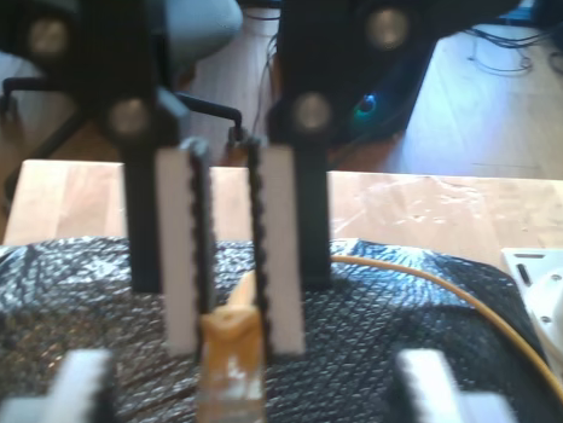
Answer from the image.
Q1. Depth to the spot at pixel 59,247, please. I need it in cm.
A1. 56.2

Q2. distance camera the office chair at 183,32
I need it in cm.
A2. 138.9

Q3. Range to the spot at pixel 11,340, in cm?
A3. 49.6

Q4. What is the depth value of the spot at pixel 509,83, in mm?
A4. 2289

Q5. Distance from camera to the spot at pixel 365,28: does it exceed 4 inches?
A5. yep

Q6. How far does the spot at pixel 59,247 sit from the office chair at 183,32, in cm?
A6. 90.5

